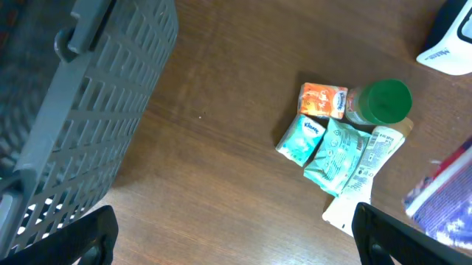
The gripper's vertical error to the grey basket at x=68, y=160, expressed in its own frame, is 0.044 metres down.
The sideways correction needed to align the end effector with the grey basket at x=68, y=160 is 0.151 metres to the left.
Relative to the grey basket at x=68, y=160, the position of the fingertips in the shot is lower.
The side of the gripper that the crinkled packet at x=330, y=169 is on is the right.
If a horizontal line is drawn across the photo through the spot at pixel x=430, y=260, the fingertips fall above it.
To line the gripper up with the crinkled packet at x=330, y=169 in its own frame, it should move 0.149 metres to the right and 0.149 metres down.
